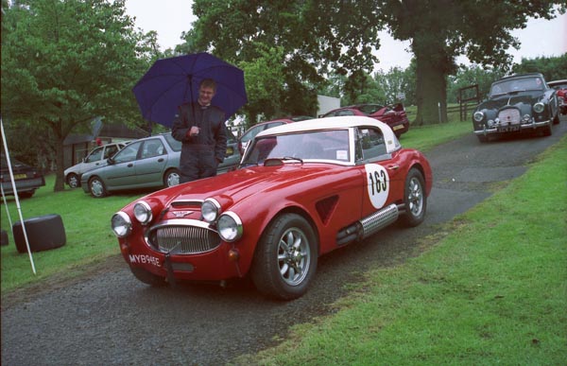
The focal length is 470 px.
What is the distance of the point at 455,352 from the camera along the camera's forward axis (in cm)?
294

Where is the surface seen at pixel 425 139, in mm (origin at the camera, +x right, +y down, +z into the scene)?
(5448, -1665, 18000)

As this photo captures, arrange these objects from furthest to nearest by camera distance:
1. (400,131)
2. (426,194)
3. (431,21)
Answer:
1. (431,21)
2. (400,131)
3. (426,194)

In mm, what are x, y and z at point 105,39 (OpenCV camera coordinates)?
(-6557, -5287, 17297)

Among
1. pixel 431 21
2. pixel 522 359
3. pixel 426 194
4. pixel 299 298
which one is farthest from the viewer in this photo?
pixel 431 21

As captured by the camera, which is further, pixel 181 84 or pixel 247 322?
pixel 181 84

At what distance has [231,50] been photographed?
111ft

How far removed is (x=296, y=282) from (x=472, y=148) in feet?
34.9

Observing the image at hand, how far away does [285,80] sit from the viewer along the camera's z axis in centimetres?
3547

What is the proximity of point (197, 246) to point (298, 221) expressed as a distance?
891 mm

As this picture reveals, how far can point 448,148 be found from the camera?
560 inches

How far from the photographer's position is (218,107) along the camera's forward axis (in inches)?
243

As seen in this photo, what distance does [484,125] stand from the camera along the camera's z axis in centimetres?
1325

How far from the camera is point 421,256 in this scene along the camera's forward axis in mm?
4965

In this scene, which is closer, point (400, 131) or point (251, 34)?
point (400, 131)

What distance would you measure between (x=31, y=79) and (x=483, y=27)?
805 inches

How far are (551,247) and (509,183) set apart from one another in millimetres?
3914

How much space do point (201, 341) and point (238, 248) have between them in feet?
2.48

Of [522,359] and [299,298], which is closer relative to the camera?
[522,359]

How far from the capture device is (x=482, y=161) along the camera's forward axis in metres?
11.2

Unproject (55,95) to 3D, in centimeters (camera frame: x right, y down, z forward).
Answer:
(-764, -291, 1573)

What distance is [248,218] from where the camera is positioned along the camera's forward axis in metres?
3.76

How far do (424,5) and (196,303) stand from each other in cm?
2396
